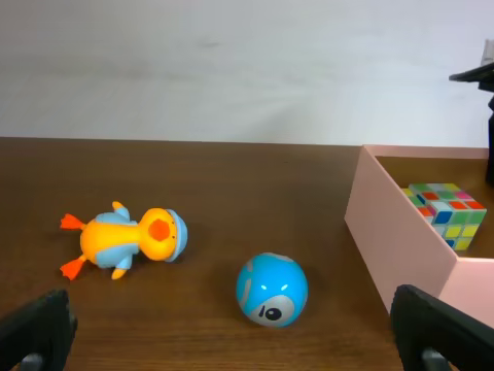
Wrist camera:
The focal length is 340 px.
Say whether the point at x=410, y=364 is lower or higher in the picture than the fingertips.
lower
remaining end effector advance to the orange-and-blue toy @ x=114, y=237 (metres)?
approx. 0.188 metres
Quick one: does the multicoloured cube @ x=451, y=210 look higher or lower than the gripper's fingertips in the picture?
higher
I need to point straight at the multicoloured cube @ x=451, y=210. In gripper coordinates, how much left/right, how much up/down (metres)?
right by 0.220 metres, down by 0.099 metres
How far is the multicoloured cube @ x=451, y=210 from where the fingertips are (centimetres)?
approx. 32.8 centimetres
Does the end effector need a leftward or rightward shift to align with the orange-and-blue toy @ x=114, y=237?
left
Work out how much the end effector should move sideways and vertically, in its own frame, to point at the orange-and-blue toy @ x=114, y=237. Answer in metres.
left by 0.113 metres, down by 0.108 metres
